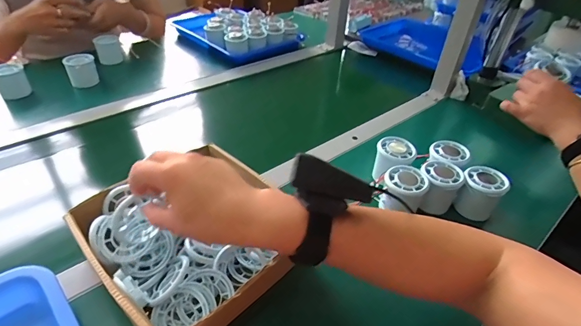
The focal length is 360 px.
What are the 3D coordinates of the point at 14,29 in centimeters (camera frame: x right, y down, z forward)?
(-58.9, -28.6, 76.2)

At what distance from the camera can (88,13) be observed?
31.07 inches

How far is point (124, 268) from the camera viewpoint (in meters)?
0.38

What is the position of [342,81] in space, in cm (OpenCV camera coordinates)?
(15.6, -24.7, 108.1)

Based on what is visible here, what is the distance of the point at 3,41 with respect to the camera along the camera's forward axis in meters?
0.78

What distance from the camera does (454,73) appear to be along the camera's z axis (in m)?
0.78

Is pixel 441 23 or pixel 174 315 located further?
pixel 441 23

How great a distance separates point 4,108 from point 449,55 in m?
0.90

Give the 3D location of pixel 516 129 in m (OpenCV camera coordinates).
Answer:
(0.429, -0.063, 0.677)

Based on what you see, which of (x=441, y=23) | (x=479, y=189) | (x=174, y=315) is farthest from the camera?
(x=441, y=23)

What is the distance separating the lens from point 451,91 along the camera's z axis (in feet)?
2.60

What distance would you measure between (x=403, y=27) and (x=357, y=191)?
90.5 cm

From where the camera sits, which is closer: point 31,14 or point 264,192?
point 264,192

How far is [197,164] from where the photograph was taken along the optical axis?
31.9 cm

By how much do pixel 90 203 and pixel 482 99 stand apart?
2.486ft

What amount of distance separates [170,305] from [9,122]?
56.9 centimetres

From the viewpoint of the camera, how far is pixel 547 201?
0.63 m

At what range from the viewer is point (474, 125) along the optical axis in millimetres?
747

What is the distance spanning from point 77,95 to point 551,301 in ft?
2.76

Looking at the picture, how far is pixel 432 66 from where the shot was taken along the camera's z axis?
2.719 ft

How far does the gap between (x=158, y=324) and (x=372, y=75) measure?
0.85 meters

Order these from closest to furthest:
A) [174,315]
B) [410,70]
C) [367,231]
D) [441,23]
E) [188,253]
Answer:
[367,231] → [174,315] → [188,253] → [410,70] → [441,23]

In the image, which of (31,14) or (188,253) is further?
(31,14)
